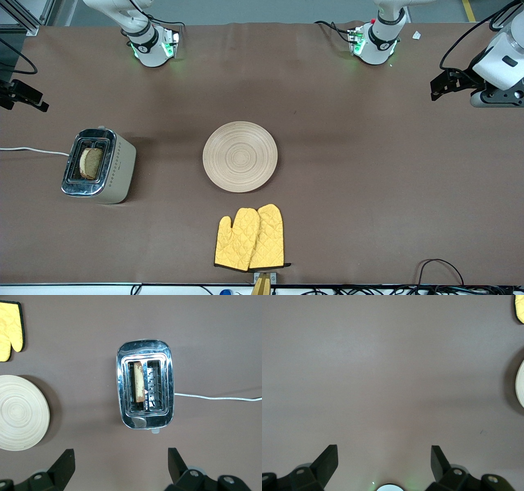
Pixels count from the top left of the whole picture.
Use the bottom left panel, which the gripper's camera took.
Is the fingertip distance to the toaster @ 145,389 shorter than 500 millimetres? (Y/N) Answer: Y.
